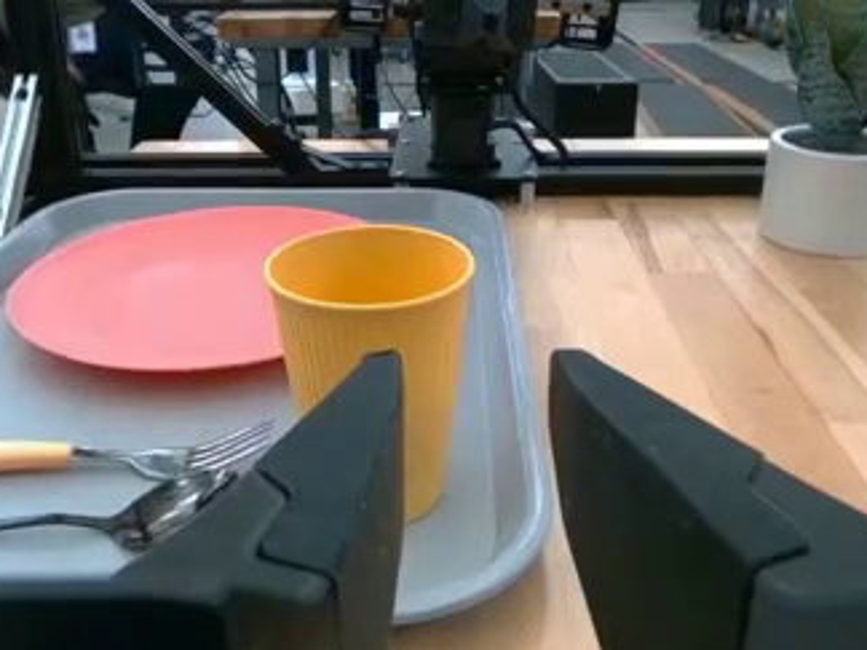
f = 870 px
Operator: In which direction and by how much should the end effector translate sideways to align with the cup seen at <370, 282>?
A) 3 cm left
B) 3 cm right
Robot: A)
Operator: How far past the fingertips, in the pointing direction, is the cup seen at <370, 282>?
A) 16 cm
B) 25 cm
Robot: B)
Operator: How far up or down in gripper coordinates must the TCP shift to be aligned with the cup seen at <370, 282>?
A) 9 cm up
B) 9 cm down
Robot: B)
